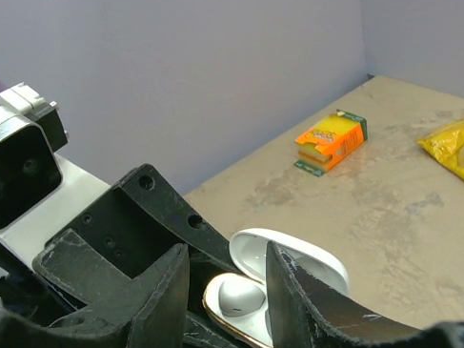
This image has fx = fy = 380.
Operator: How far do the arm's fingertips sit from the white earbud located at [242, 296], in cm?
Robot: The gap is 2.0 cm.
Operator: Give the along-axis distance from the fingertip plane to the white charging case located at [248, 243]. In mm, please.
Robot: The white charging case located at [248, 243] is 7 mm ahead.
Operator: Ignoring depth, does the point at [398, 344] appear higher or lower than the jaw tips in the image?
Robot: The point at [398, 344] is lower in the image.
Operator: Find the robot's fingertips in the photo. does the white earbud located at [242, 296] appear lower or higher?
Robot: In the photo, the white earbud located at [242, 296] appears lower than the robot's fingertips.
